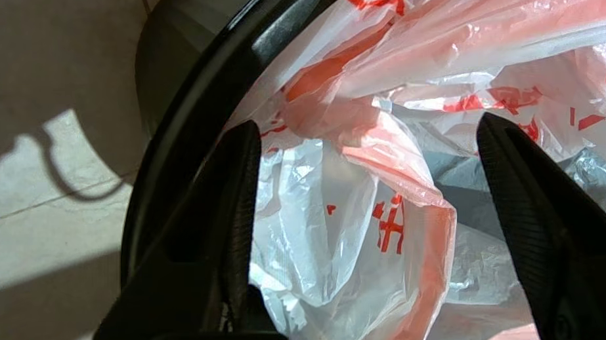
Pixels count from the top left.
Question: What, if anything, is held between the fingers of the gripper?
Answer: Nothing appears to be held.

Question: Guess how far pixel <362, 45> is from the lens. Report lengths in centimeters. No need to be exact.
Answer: About 12 cm.

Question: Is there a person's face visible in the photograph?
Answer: No, there is not.

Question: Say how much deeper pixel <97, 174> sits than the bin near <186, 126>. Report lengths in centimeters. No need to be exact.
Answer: About 26 cm.

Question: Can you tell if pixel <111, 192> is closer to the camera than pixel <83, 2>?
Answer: No.

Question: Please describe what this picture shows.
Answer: The picture shows a gripper's two black fingers above a dark-rimmed round container lined with white and reddish plastic bags, with a pale tiled floor to the left.

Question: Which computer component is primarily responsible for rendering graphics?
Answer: The graphics processing unit (GPU).

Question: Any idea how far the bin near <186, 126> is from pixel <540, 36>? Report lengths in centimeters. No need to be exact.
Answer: About 11 cm.

